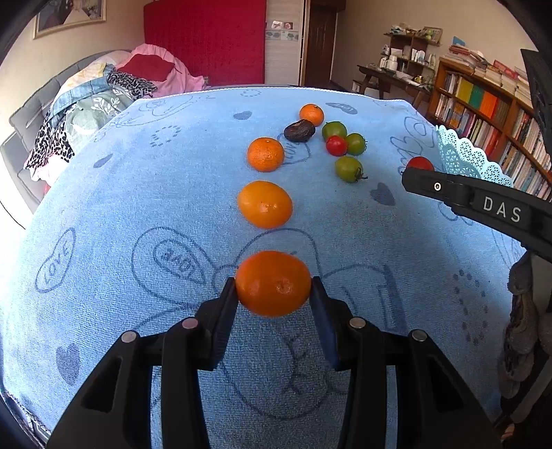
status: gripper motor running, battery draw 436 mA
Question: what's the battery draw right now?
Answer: the battery draw is 436 mA.

Question: Pick the farther one: the small red tomato at 335,144 or the stem at 358,172. Reply in plain English.
Answer: Farther: the small red tomato

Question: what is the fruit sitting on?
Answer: it's on a table covered with a blue patterned tablecloth.

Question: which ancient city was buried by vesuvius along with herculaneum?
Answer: pompeii

Question: Find the depth of the point at 265,154. No need to be exact. Reply in plain English.
Answer: It's about 21 cm away.

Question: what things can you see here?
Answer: there are some orange fruits, small red and green round ones, a dark wrinkled one, a light blue basket, a pile of clothes and a bookshelf.

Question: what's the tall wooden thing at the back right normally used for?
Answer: storing books

